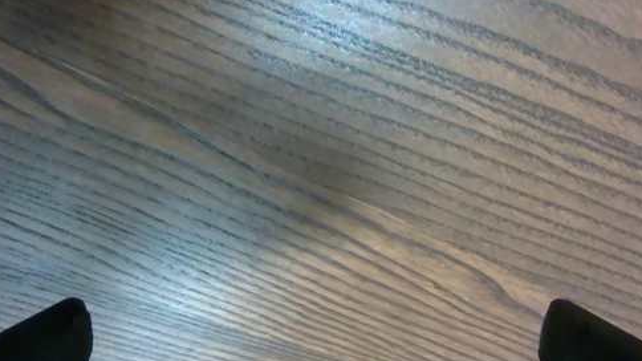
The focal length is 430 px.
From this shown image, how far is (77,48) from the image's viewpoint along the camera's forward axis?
12.3cm

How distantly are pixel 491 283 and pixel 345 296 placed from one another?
6.9 cm

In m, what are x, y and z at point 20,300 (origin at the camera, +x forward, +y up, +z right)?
(0.153, -0.044, -0.109)

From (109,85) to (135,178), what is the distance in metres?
0.032

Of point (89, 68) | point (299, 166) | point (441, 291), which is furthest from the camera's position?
point (441, 291)

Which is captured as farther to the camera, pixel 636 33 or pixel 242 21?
pixel 636 33

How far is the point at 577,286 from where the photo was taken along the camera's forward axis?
0.213 meters

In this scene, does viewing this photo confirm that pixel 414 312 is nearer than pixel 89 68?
No

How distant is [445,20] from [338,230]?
0.278 feet

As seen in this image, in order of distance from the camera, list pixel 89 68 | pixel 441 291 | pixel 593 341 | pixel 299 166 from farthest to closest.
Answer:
pixel 441 291, pixel 299 166, pixel 89 68, pixel 593 341

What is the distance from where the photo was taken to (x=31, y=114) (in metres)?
0.128

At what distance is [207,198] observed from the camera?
0.152 meters

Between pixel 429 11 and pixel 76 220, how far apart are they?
0.139 metres

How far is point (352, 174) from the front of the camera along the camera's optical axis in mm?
161

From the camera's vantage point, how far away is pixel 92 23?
12.2 cm

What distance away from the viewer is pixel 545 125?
0.170m

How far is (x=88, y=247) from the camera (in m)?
0.150

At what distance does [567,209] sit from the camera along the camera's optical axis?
0.191 metres

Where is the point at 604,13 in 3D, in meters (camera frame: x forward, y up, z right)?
(0.155, 0.060, 0.102)

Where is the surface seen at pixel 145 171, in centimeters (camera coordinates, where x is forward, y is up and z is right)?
(14.3, 0.3, -5.9)

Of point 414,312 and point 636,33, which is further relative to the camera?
point 414,312

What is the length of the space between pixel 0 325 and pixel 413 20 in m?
0.184

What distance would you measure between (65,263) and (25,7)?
8.6 cm
